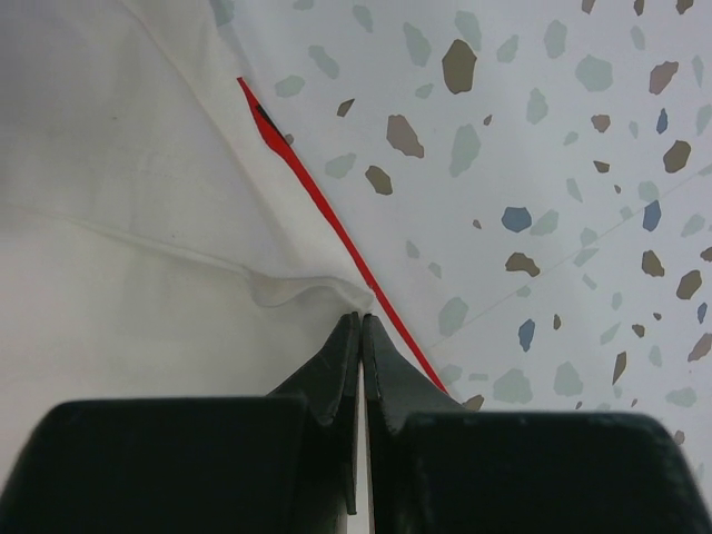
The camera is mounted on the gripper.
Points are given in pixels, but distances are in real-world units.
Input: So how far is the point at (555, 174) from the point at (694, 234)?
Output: 9.8 cm
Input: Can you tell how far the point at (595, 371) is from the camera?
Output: 22.9 cm
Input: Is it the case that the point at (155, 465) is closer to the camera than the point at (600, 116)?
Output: yep
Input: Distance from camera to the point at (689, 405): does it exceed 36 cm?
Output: nope
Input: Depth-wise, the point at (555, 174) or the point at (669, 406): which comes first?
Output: the point at (555, 174)
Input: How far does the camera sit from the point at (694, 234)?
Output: 23.4 cm
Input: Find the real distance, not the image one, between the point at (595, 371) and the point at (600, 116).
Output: 12.9 cm
